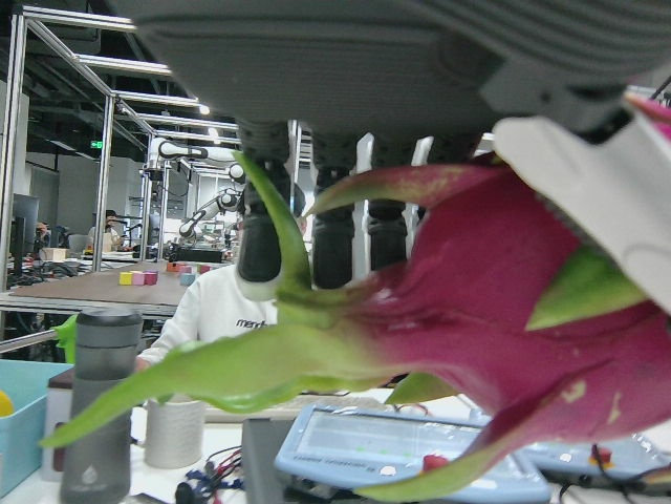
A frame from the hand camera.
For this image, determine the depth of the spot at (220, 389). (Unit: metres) 0.123m.
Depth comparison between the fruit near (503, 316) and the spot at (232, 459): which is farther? The spot at (232, 459).
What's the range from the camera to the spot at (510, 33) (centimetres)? 6.5cm.
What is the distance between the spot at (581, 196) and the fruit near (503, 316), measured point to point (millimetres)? 36mm.
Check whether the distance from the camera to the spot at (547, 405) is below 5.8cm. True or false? False.
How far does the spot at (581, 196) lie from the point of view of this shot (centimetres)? 7.8cm.
